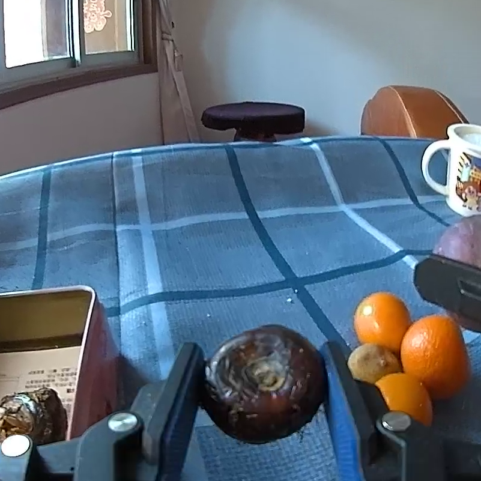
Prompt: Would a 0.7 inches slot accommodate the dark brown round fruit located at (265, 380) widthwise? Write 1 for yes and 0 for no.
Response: 0

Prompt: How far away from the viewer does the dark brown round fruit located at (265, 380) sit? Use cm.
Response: Roughly 10 centimeters

